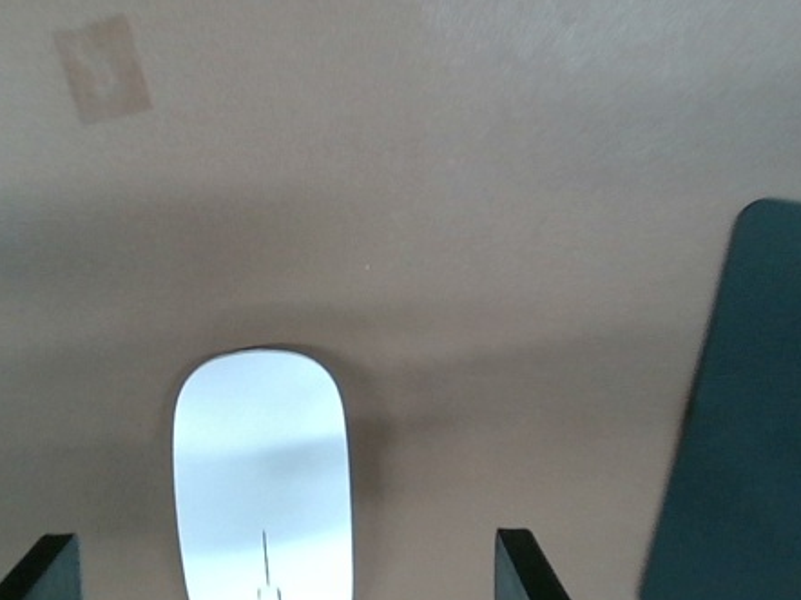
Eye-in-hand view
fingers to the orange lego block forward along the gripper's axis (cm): Not in frame.
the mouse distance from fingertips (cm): 7
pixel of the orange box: No orange box in this image.
